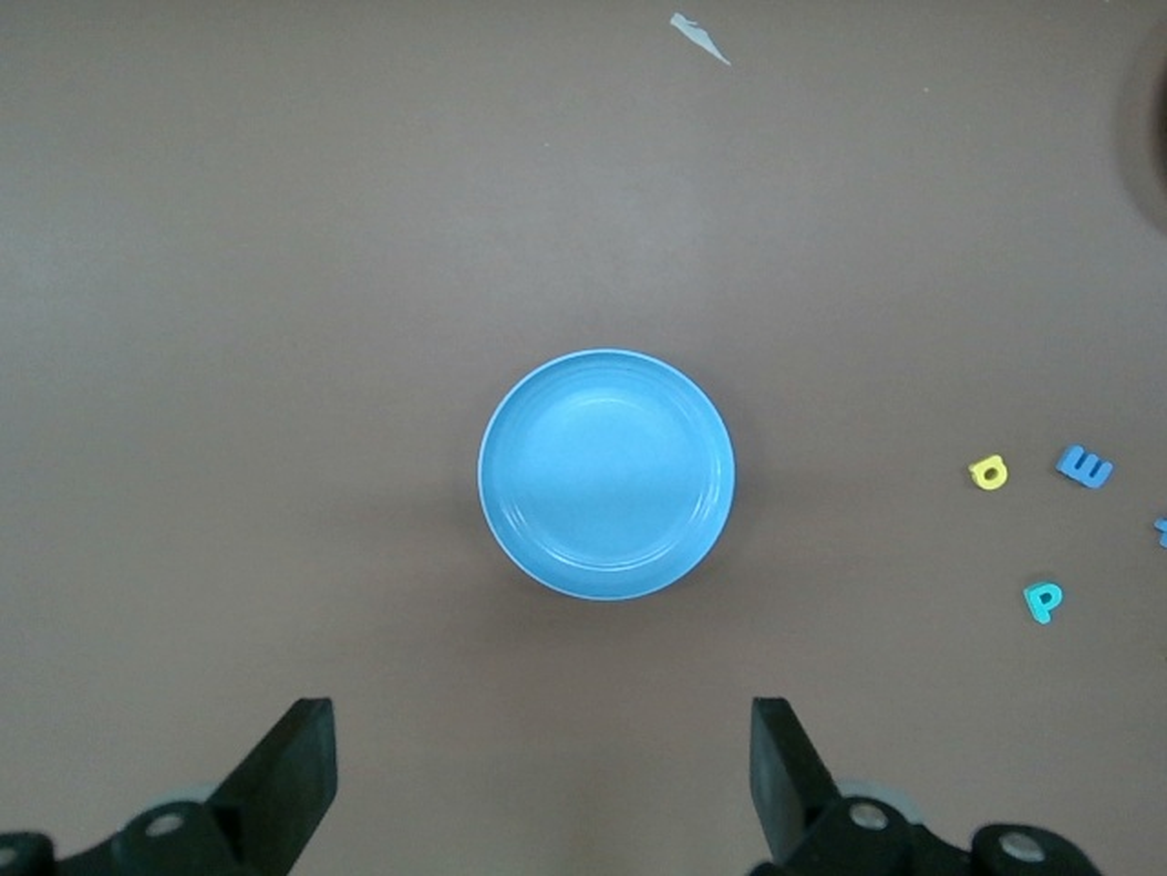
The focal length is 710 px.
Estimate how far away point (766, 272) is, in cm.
54.5
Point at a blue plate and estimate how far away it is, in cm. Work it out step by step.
Pixel: (606, 460)
Opposite edges: (478, 475), (733, 475)
Size in pixels = 733 - 478 = 255 px
True size ≈ 19.7 cm
Depth = focal length * true size / size in pixels = 710 * 19.7 / 255 = 54.9 cm
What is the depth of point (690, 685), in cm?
59.5
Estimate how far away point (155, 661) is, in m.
0.60
